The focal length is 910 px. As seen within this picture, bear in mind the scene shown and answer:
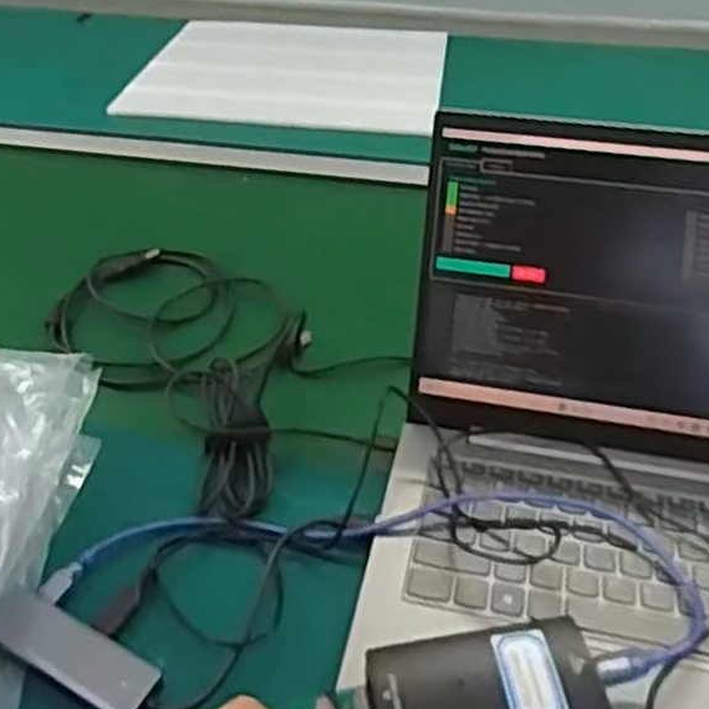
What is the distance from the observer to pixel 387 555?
0.546 m

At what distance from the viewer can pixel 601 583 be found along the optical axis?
1.746ft

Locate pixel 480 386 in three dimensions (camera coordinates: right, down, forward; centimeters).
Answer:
(8.2, 1.5, 61.4)

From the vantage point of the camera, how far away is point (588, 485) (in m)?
0.585

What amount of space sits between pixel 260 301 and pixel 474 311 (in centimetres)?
22.6

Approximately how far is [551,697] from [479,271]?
248 mm

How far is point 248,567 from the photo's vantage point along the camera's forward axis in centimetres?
55.2

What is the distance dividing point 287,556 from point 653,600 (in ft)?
0.653

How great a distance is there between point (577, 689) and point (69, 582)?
27.8 centimetres

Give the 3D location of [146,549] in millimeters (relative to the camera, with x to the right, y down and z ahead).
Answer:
(-121, 106, 563)

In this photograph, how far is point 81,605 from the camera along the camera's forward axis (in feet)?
1.762

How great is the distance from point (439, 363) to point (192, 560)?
0.635ft

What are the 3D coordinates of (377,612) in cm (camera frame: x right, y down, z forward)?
(1.2, 12.8, 51.9)

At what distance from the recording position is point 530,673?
457 millimetres

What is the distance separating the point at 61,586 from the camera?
54.6 cm

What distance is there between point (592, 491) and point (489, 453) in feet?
0.217

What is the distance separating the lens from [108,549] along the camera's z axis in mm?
561

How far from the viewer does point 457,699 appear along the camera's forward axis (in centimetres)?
45.1

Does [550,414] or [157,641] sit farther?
[550,414]
